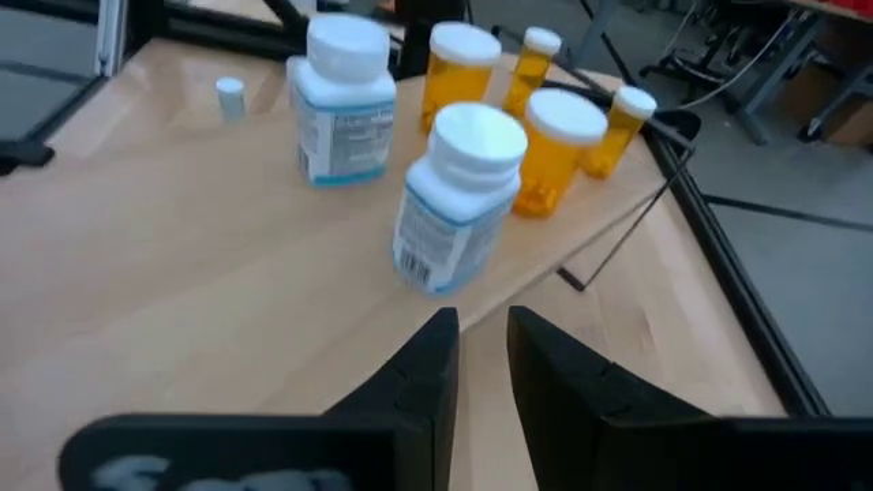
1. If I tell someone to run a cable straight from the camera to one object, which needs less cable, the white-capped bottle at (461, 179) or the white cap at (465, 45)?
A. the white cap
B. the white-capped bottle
B. the white-capped bottle
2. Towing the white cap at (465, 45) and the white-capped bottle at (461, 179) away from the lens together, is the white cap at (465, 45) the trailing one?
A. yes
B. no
B. no
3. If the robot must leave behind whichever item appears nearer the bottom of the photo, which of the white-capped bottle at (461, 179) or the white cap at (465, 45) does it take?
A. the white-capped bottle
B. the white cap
B. the white cap
